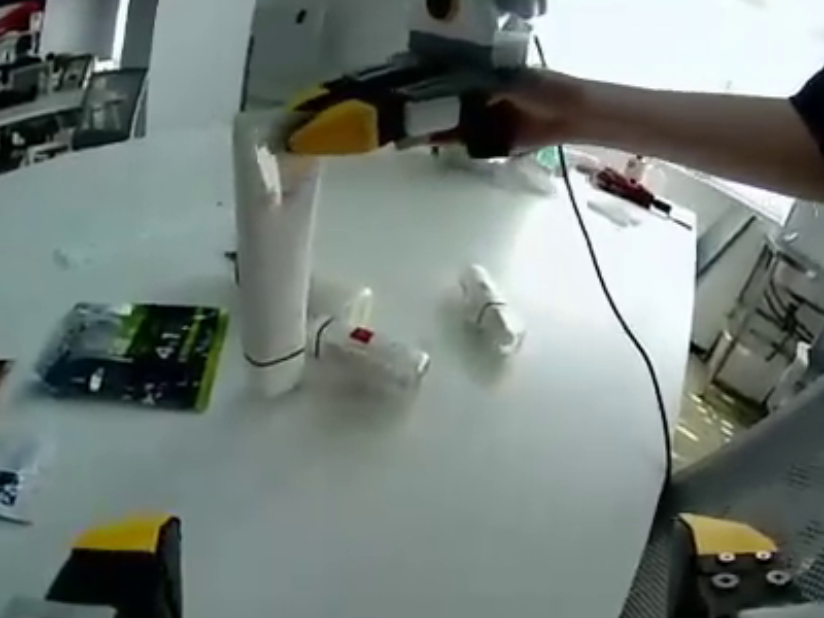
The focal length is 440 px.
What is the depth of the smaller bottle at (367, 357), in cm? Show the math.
True size ≈ 4.2 cm
Opposite edges: (357, 382), (379, 331)
Apparent size = sqrt((379 - 357)^2 + (382 - 331)^2) = 56 px
Depth = focal length * true size / apparent size = 440 * 4.2 / 56 = 33.0 cm
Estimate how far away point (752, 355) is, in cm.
169.4
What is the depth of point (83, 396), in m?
0.232
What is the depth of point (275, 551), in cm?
19.6
